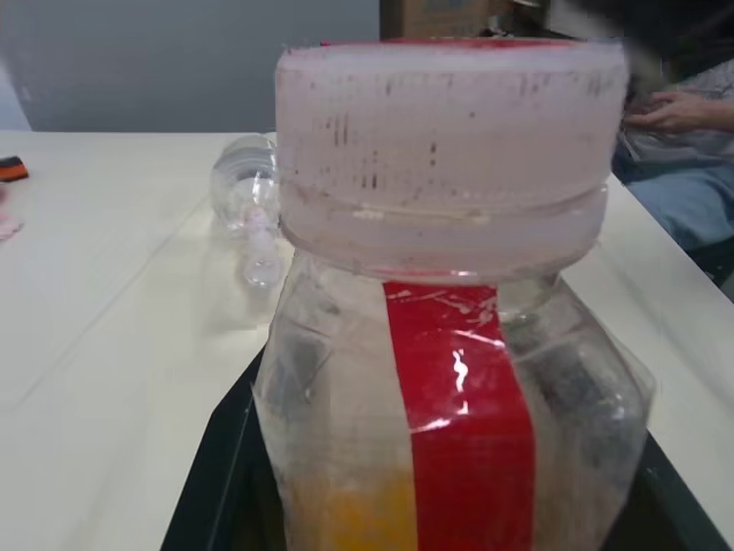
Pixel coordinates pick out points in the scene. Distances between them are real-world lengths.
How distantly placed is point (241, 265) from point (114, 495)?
0.176 m

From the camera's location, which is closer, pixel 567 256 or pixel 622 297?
pixel 567 256

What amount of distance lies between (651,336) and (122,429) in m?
0.298

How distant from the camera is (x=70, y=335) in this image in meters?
0.279

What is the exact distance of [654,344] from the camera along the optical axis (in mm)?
264

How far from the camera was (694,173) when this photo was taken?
0.957m

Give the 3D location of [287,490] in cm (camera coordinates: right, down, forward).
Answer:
(-1.1, 2.9, 6.3)

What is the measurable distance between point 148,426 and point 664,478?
22.4 centimetres

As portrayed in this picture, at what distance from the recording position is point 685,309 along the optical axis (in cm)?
28.9

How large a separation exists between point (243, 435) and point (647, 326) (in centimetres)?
28.5

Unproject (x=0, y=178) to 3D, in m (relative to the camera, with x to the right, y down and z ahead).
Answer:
(-0.389, -0.106, 0.474)

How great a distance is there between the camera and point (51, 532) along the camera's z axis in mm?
183

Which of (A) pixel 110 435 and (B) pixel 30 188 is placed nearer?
(A) pixel 110 435

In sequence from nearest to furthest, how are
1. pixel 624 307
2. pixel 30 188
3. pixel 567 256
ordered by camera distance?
pixel 567 256
pixel 624 307
pixel 30 188

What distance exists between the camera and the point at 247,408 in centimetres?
6.8

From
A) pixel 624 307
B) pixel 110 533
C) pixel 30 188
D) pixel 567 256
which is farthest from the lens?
pixel 30 188

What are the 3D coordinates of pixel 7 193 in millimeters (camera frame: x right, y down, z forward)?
(-367, -87, 455)

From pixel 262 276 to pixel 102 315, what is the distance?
106mm

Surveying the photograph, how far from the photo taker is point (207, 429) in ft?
0.219

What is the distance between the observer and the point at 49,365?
0.848 feet

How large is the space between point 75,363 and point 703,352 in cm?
36.1

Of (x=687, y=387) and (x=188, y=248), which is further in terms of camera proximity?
(x=188, y=248)

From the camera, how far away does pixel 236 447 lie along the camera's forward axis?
0.206ft
